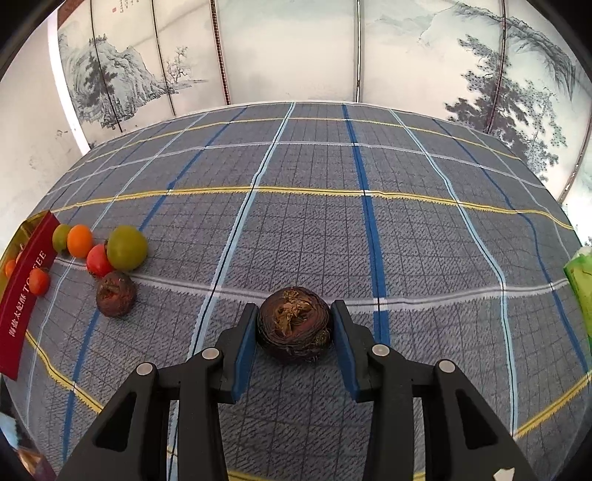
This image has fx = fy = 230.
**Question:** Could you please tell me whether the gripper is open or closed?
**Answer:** The gripper is closed on a dark brown item.

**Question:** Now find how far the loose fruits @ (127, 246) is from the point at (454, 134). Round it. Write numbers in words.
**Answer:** Twenty-one inches

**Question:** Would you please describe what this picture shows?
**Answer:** A black and blue gripper is at a dark brown item on a grey plaid cloth, with several colourful fruits and a red box to the left and a painted landscape in the background.

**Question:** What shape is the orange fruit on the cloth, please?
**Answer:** The orange fruit is round.

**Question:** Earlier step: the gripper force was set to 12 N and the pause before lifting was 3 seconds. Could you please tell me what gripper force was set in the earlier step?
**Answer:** 12 N

